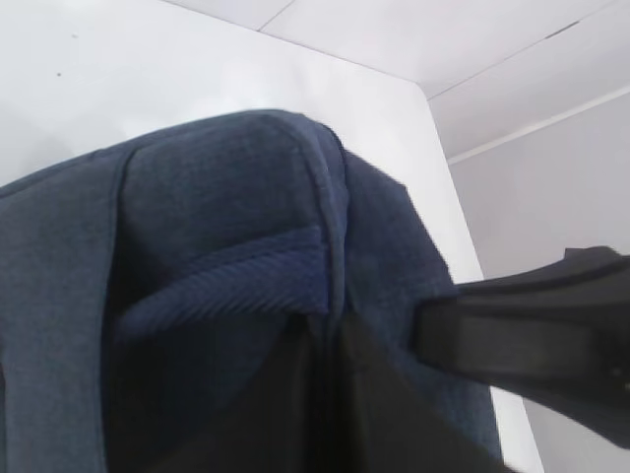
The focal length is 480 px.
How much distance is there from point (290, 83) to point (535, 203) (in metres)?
0.502

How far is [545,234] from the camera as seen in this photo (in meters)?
0.775

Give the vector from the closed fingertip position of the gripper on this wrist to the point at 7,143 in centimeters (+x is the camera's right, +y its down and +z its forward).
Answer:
(-17.8, -7.6, 15.9)

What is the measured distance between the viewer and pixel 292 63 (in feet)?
1.675

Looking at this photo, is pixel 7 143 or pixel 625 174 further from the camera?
pixel 625 174

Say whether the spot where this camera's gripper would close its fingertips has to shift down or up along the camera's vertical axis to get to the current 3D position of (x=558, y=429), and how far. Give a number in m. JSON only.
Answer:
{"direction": "down", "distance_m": 0.251}

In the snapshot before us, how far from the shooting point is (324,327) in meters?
0.106

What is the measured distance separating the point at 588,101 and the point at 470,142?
189 mm

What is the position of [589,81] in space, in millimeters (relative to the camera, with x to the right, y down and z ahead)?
(410, -208, 731)

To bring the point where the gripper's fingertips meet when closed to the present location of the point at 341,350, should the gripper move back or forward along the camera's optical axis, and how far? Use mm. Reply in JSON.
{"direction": "back", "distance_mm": 24}

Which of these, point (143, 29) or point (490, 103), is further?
point (490, 103)

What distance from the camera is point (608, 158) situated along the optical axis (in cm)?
73.4

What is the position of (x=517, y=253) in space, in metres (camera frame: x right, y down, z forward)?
(0.330, 0.054, 0.794)

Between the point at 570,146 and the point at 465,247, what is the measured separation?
0.279m

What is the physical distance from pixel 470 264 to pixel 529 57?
0.286 metres

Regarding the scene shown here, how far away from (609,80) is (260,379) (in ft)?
2.717

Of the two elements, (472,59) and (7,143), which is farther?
(472,59)

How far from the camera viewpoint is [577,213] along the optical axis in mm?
751

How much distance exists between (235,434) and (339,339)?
3.7 centimetres

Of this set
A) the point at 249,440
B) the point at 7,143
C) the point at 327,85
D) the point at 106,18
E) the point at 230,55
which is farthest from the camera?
the point at 327,85

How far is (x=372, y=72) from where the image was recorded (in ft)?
2.063

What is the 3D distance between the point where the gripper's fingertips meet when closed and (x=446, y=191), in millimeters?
592

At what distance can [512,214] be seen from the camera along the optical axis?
81.9 centimetres

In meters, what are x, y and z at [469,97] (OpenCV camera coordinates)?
(0.230, -0.184, 0.726)

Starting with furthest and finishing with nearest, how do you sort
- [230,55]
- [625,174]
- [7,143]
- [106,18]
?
[625,174] → [230,55] → [106,18] → [7,143]

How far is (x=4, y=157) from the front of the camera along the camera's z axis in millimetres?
276

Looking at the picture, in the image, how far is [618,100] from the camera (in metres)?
0.745
